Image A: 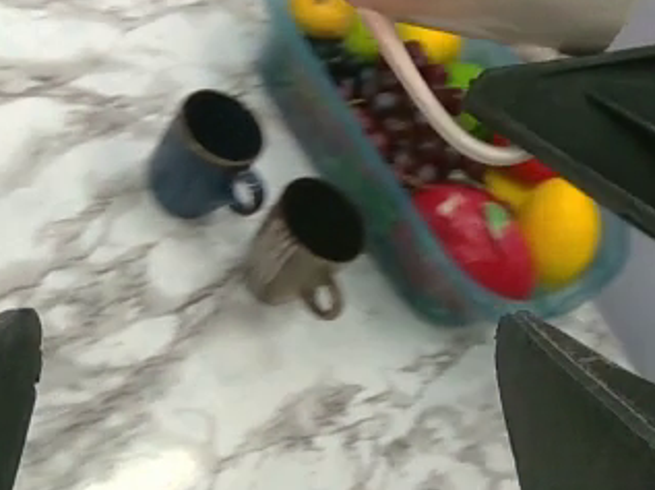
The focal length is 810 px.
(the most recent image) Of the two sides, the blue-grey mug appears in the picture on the left.
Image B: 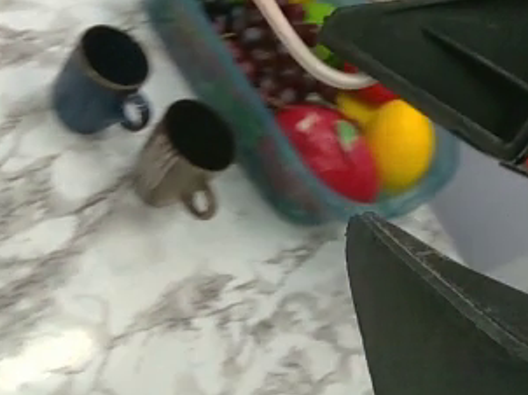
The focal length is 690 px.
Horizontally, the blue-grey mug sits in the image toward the left.
